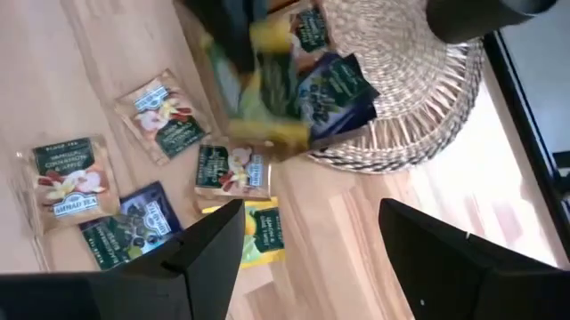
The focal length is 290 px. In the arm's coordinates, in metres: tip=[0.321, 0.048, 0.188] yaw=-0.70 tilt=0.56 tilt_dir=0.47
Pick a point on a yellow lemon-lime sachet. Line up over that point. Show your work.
Yellow lemon-lime sachet: pixel (264, 247)
Spot straight below the gripper: (255, 207)
Offset right in the image ≈ 0.009 m
Offset up in the image ≈ -0.041 m
Image right, in the arm's axes = (cos(yaw), sin(yaw)) = (cos(-0.70), sin(-0.70)) = (0.765, -0.644)
Image up, in the arm's axes = (-sin(yaw), cos(yaw)) = (0.644, 0.765)
Move = offset right * image right + offset up * image up = 0.009 * (0.765, -0.644) + (-0.041) * (0.644, 0.765) = (-0.020, -0.037) m
Goal = tip + move = (0.321, 0.048) + (-0.020, -0.037) = (0.301, 0.011) m
Distance to move = sqrt((-0.020)^2 + (-0.037)^2) = 0.042 m
Lined up before moving (within 0.02 m)? 0.042 >= 0.02, so no
